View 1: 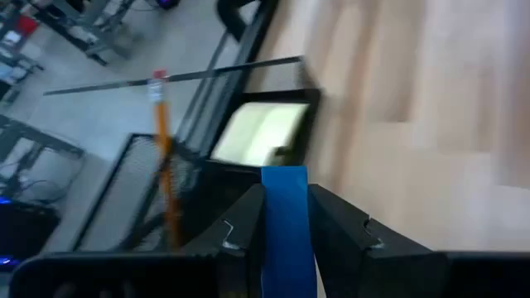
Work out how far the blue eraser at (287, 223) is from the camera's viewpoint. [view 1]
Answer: 9.4 cm
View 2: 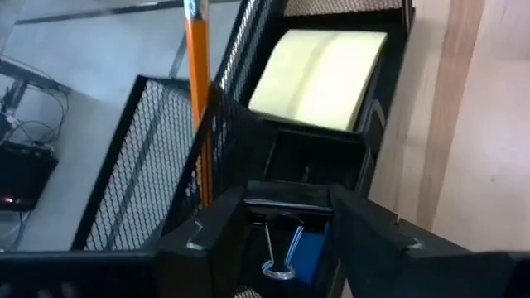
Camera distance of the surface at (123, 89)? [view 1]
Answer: 259.4 cm
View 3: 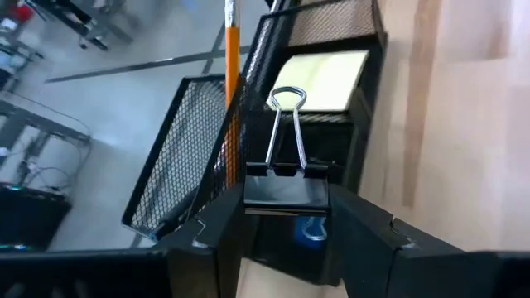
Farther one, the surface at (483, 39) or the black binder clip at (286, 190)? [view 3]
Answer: The surface at (483, 39)
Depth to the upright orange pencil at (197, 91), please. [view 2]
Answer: 10.6 cm
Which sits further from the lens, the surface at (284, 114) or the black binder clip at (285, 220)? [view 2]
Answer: The surface at (284, 114)
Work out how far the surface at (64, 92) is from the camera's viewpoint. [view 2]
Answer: 230.7 cm
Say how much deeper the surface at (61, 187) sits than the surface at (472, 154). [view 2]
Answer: 180.3 cm
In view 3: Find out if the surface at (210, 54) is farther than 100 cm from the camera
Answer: Yes
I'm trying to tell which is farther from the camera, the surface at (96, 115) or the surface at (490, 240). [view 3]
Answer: The surface at (96, 115)
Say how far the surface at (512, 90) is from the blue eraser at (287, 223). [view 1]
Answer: 20.1 cm
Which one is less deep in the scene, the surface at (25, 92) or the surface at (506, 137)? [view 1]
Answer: The surface at (506, 137)
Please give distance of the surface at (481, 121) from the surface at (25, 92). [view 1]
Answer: 433.9 cm
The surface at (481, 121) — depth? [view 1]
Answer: 18.8 cm
